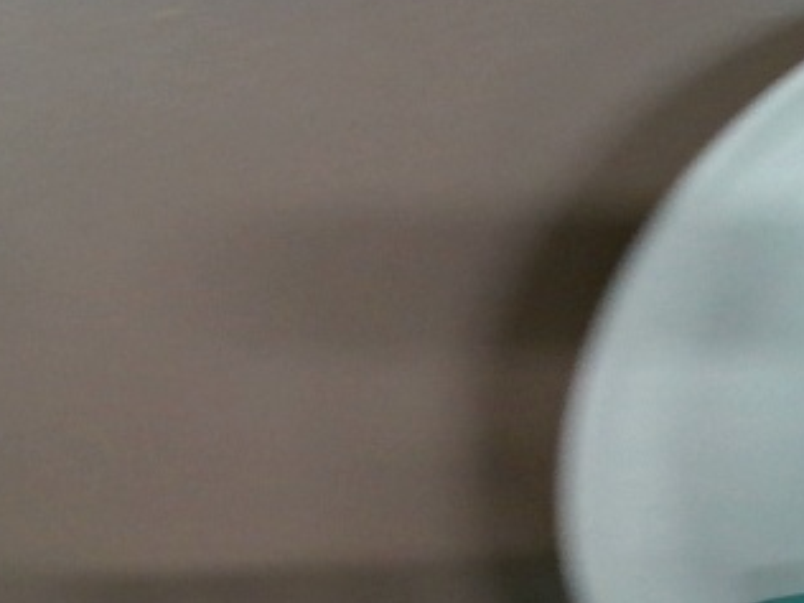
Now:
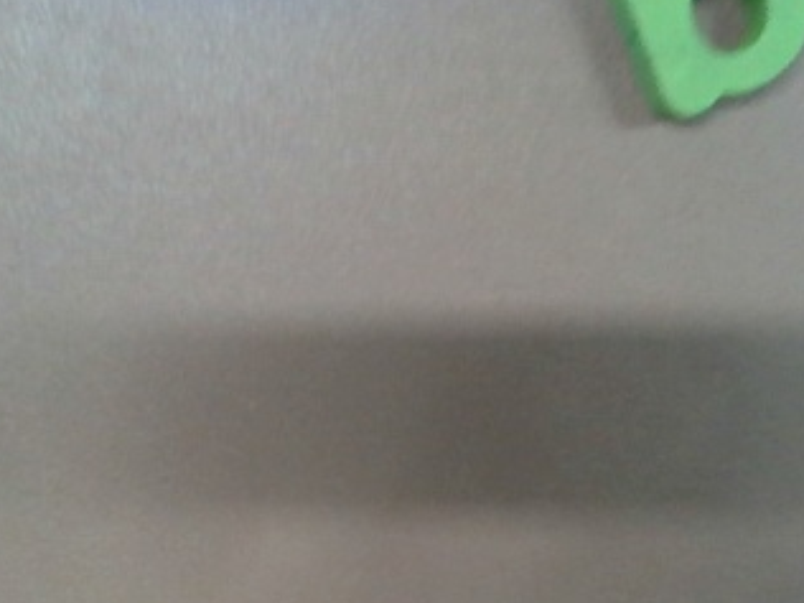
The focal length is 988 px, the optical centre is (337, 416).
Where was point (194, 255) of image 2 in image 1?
out of view
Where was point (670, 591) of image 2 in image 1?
out of view
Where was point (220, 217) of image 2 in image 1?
out of view
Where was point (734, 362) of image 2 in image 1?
out of view
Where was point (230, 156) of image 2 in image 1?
out of view
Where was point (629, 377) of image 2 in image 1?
out of view
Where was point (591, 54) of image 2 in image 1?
out of view
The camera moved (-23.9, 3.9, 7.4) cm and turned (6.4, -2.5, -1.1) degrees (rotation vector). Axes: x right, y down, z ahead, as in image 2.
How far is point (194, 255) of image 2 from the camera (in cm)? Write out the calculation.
Match in image 1: out of view, so can't triangulate
Depth by eye ~ 15.2 cm
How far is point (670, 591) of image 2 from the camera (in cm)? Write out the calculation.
Match in image 1: out of view, so can't triangulate
Depth by eye ~ 16.2 cm
